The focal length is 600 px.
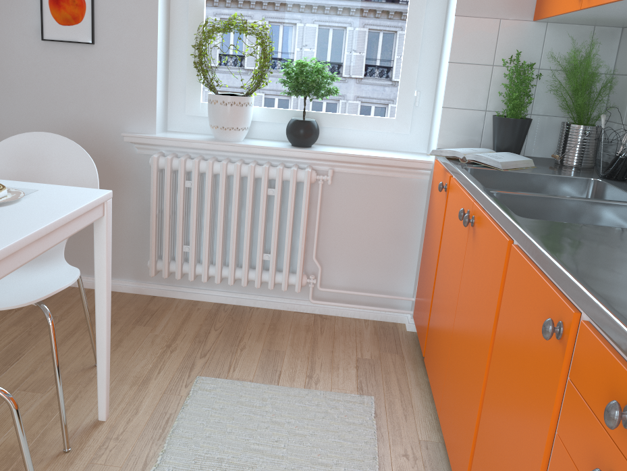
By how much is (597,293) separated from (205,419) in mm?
1410

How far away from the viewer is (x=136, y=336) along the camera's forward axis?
2535mm

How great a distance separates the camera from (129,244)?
2.92 m

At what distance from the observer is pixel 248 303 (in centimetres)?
295

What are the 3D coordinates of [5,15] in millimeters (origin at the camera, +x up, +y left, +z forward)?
(1006, 1415, 2655)

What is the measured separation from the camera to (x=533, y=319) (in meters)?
1.21

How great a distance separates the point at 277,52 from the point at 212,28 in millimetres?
328

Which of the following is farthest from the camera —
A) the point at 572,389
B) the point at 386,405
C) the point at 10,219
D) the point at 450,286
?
the point at 386,405

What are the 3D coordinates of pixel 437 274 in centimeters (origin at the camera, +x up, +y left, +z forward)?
(-15, -47, 232)

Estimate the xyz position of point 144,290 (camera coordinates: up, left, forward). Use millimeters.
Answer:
(-274, 849, 2967)

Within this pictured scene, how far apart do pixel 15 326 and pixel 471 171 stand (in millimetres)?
1977

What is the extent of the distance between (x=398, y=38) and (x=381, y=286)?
117cm

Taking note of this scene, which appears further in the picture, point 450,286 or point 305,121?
point 305,121

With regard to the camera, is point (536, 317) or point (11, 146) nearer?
point (536, 317)

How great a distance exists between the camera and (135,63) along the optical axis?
268cm

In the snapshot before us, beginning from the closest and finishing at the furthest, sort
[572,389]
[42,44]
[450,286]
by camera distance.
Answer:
[572,389]
[450,286]
[42,44]

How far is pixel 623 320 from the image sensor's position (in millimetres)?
875

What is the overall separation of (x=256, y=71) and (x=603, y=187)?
4.99ft

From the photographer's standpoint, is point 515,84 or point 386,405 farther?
point 515,84

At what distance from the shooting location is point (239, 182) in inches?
105

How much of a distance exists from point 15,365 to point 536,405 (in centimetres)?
189

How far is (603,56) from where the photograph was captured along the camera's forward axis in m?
2.49

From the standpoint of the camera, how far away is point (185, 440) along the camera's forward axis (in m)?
1.89
